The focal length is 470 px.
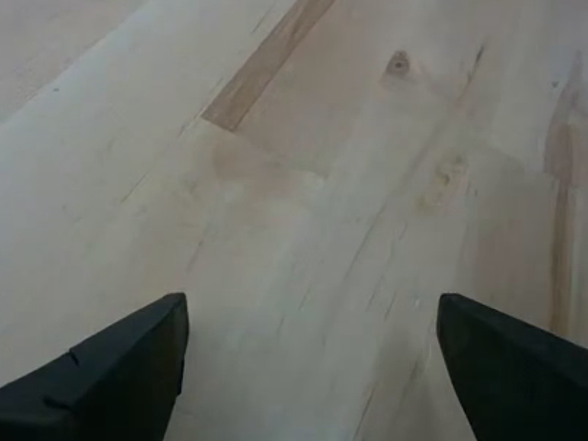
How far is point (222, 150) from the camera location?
141 millimetres

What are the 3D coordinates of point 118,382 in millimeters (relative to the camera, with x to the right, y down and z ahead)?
(-26, 24, 68)

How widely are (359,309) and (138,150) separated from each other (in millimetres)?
77

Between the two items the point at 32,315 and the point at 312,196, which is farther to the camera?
the point at 312,196

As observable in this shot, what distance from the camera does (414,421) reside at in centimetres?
11.1

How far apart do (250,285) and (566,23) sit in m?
0.21

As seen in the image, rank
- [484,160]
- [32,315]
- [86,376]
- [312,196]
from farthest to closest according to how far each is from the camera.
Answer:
1. [484,160]
2. [312,196]
3. [32,315]
4. [86,376]

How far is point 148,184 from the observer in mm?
129

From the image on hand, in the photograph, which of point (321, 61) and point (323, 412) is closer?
point (323, 412)

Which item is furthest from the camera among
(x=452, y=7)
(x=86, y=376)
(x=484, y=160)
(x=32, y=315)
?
(x=452, y=7)

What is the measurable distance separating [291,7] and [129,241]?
0.12m

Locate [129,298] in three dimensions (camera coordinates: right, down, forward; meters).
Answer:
(-0.040, 0.019, 0.111)

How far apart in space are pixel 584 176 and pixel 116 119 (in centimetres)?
16.1

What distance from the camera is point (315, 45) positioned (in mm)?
178

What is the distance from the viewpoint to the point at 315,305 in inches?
4.79

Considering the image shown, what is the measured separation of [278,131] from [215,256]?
0.163ft

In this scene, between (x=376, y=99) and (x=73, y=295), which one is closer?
(x=73, y=295)

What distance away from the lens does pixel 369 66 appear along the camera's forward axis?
0.18m

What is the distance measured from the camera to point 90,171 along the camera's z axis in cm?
12.7

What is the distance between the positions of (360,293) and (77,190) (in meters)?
0.08

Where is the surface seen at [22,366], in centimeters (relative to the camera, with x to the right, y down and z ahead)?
(-5.9, 3.2, 9.8)

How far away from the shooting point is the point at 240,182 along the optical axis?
0.448 ft

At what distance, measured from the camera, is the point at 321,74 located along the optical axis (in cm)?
16.9
